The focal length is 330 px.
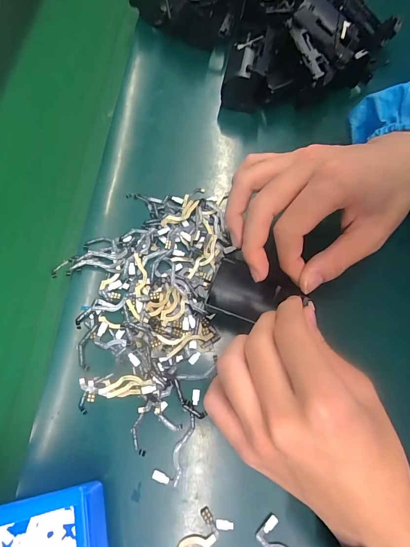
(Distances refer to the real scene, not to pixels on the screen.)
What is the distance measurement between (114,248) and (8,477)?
0.177 metres

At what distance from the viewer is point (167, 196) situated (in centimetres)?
30.1

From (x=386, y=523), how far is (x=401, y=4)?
2.202 feet

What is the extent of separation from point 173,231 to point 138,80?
7.54 inches

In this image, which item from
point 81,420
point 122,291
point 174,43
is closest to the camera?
point 81,420

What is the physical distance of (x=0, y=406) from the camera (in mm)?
234

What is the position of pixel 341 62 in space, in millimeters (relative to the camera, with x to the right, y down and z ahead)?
(135, -209, 329)

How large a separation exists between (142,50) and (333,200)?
0.318 meters

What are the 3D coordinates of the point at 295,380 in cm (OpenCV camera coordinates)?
(4.6, 5.5, 16.5)

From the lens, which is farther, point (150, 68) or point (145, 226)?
point (150, 68)

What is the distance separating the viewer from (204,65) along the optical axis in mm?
379

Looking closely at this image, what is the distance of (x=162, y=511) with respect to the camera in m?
0.208

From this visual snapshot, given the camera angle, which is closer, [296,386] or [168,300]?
[296,386]

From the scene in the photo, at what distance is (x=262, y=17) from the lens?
0.350m

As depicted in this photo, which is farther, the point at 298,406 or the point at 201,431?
the point at 201,431

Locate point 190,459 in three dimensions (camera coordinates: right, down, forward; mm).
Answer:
(-10, 128, 221)

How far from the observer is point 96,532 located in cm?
18.6

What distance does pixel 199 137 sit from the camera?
0.333 meters

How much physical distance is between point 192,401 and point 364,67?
370 millimetres

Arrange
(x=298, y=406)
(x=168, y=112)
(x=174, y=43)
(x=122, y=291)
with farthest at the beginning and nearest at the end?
1. (x=174, y=43)
2. (x=168, y=112)
3. (x=122, y=291)
4. (x=298, y=406)

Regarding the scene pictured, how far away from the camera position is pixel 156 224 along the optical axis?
28.7cm

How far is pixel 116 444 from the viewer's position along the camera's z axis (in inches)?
8.73

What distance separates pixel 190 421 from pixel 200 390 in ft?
0.075
